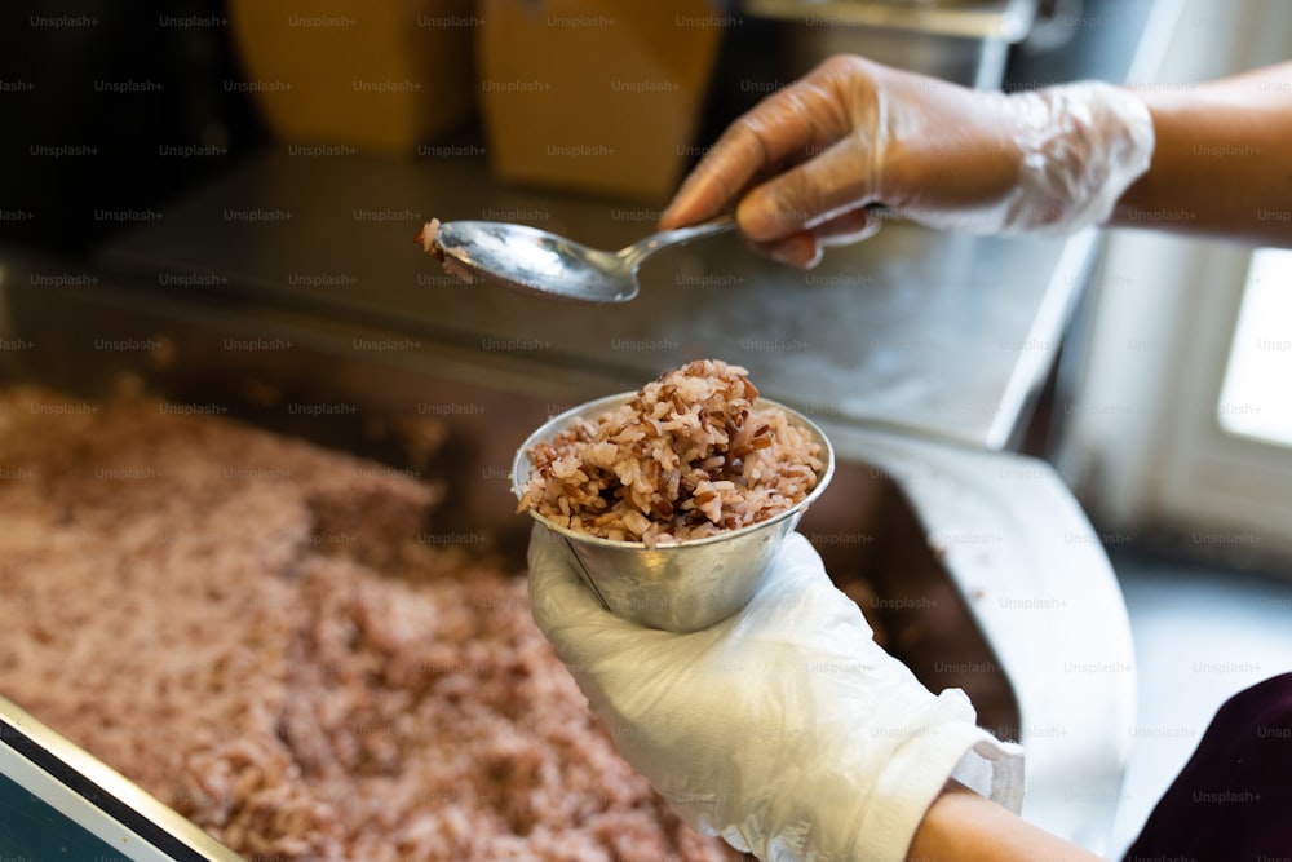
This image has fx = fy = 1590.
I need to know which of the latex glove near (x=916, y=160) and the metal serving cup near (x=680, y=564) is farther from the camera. the latex glove
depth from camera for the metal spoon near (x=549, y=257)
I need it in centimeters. 55.4 centimeters
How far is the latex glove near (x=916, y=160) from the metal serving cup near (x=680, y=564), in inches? 9.0 inches
